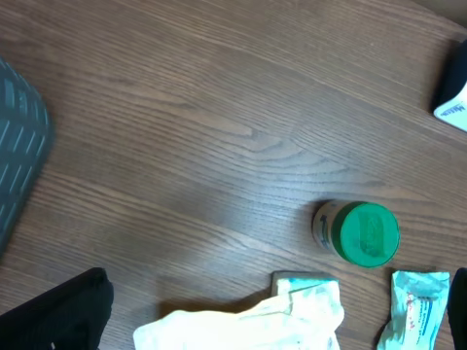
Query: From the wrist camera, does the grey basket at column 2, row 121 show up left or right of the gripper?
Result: I'd say left.
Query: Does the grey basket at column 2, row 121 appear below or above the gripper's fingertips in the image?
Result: The grey basket at column 2, row 121 appears above the gripper's fingertips in the image.
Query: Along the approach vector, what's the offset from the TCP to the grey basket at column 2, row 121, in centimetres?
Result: 14.5 centimetres more.
